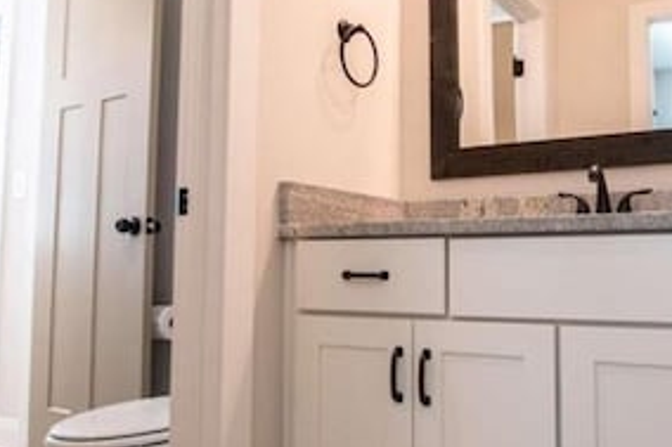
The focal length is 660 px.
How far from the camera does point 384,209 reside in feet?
6.53

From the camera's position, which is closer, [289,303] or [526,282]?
[526,282]

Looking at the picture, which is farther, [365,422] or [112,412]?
[112,412]

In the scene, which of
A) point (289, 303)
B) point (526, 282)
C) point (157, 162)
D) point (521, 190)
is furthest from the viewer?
point (157, 162)

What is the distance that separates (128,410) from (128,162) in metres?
1.05

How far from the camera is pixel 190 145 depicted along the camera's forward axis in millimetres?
1479

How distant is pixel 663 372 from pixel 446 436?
46cm

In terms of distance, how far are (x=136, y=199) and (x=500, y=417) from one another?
5.71 feet

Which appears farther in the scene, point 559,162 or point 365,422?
point 559,162

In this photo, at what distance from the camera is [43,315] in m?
2.86

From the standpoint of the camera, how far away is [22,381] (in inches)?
121

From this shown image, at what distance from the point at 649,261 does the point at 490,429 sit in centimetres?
45

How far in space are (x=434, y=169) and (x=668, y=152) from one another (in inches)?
27.3

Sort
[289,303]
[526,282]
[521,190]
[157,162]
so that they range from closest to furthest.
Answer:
[526,282]
[289,303]
[521,190]
[157,162]

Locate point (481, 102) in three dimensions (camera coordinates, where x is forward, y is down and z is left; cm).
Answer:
(199, -37, -46)

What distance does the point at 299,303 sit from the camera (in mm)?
1587

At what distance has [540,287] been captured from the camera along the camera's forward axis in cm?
126

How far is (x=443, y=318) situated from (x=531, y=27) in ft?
3.37

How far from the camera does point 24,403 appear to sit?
2975 millimetres

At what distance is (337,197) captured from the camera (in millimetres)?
1778

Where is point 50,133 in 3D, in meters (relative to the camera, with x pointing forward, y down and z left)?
(2.96, -0.38, 1.16)

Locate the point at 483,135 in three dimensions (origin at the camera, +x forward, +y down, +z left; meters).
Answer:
(1.98, -0.27, -0.46)

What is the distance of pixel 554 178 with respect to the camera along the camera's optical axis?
72.6 inches
